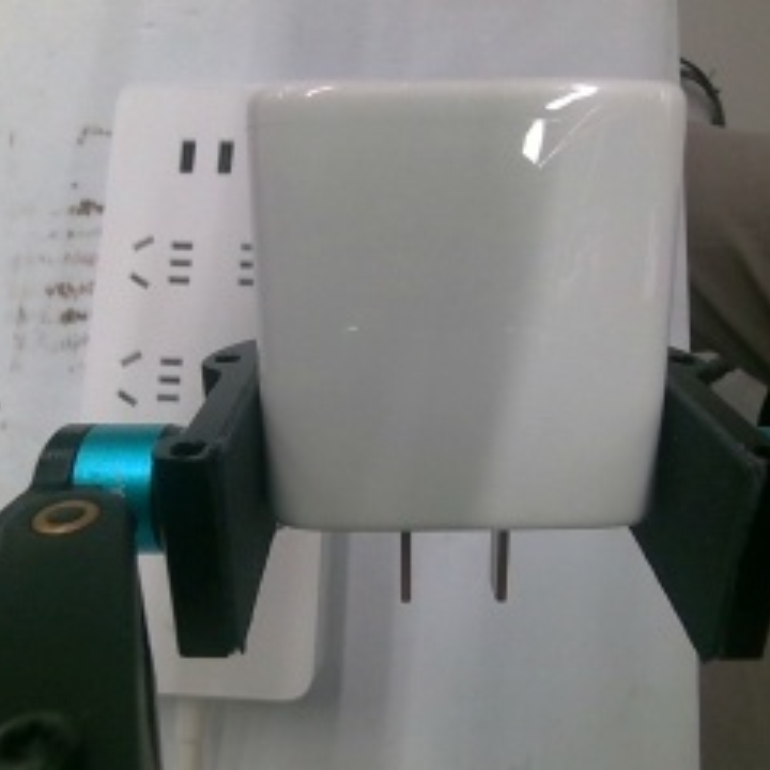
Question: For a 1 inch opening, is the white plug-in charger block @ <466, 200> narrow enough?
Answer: No.

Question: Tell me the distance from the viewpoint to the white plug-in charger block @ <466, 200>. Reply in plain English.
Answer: The white plug-in charger block @ <466, 200> sits about 3.3 inches away.

